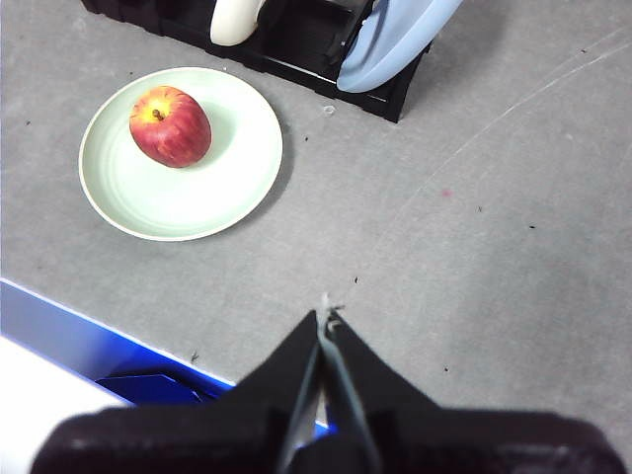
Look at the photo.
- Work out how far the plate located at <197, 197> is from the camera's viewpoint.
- roughly 44.8 centimetres
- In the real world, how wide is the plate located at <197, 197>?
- roughly 19.8 centimetres
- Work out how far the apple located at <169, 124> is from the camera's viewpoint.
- roughly 40.3 centimetres
